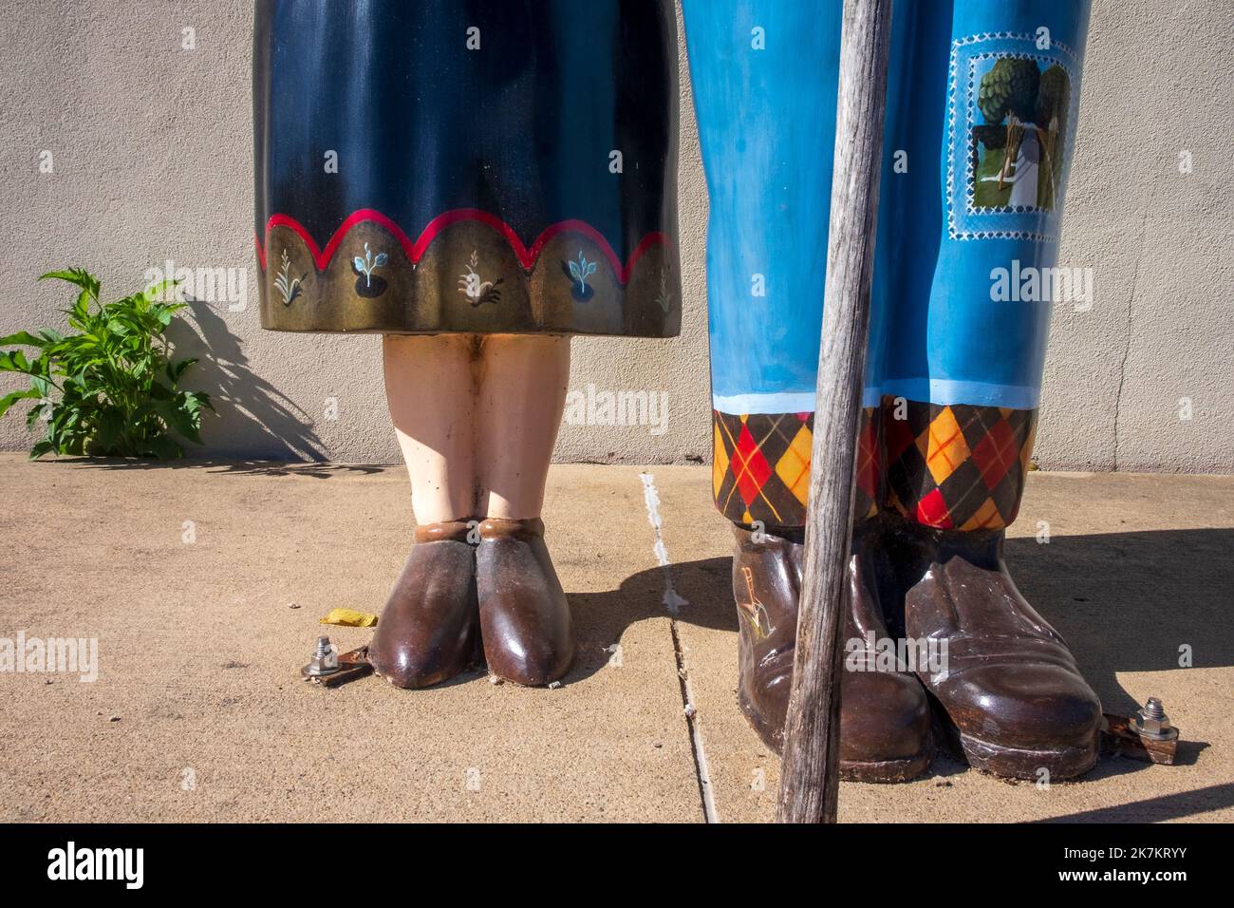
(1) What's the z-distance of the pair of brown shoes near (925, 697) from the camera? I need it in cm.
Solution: Roughly 115.0 cm from the viewpoint.
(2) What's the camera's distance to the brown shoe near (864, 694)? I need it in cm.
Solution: 113.5 cm from the camera.
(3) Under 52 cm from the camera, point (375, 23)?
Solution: Nope
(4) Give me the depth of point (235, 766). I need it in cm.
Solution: Close to 112.4 cm.
